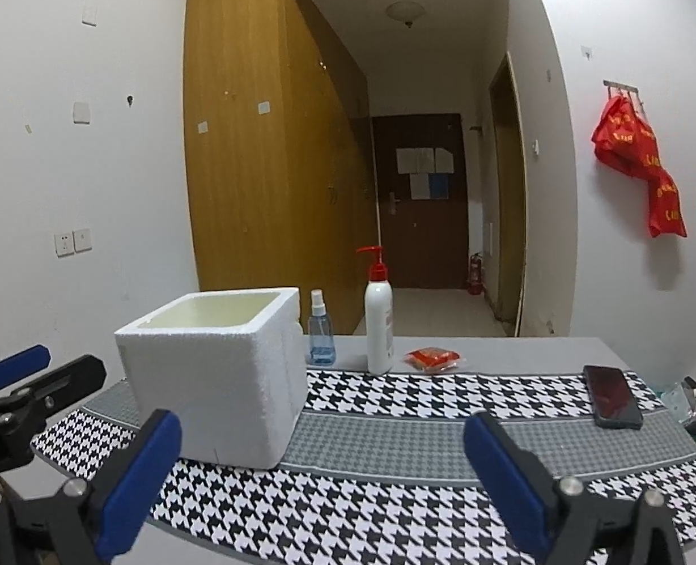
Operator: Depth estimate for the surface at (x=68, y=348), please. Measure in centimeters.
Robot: 95.5
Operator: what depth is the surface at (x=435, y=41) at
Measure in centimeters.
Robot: 262.8
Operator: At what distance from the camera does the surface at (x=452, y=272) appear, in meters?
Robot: 3.943
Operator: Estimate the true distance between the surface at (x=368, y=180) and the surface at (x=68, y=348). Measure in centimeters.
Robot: 314.9
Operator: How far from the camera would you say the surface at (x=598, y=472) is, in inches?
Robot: 10.1
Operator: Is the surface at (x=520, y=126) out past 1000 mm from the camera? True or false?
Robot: true
